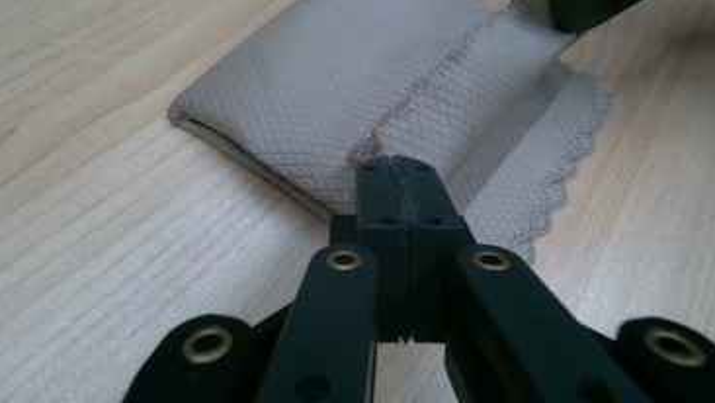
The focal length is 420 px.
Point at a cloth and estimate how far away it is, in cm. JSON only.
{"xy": [385, 71], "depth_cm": 14.9}
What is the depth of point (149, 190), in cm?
13.2
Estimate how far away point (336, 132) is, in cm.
12.3
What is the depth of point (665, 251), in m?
0.137
